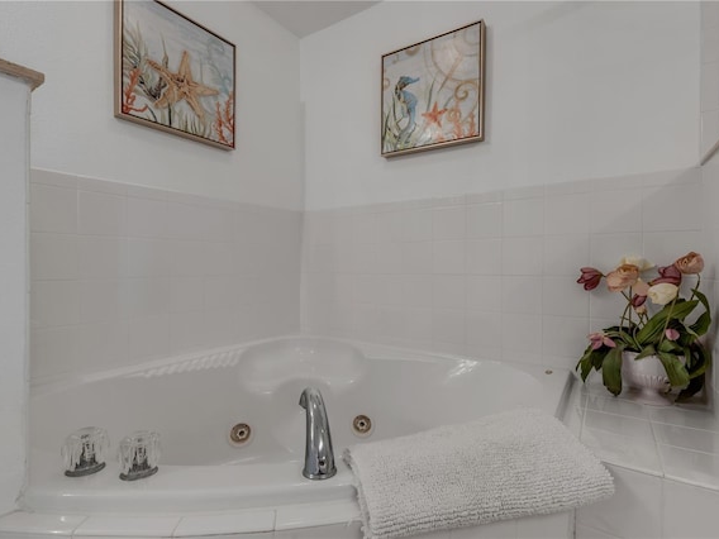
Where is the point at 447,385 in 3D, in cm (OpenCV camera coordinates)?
(33, 44, 143)

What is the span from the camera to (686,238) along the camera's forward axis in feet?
3.77

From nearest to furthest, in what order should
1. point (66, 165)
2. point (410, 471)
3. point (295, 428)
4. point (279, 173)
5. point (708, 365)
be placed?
point (410, 471), point (708, 365), point (66, 165), point (295, 428), point (279, 173)

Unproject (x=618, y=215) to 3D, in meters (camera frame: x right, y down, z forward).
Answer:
(0.87, -0.18, 1.24)

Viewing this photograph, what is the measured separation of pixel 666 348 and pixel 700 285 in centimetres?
28

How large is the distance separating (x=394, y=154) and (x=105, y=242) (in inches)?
45.3

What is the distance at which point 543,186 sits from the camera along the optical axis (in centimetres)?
138

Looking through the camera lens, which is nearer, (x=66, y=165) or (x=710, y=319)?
(x=710, y=319)

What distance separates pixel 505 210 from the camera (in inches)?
57.0

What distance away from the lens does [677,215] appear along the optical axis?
1.16 m

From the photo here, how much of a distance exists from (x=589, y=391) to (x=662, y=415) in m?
0.22

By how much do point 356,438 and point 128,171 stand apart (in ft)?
4.24

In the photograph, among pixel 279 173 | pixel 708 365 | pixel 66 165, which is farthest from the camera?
pixel 279 173

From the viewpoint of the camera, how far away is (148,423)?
1246 mm

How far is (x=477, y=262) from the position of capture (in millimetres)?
1507

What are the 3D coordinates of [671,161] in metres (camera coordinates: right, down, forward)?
(0.99, -0.34, 1.17)

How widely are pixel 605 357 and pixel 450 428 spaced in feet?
1.94

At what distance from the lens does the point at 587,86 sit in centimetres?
130

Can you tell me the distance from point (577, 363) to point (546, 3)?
1.30 meters

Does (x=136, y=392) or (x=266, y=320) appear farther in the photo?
(x=266, y=320)

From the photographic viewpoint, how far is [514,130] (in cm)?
144

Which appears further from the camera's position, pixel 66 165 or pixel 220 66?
pixel 220 66

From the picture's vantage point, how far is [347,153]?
1.86 metres
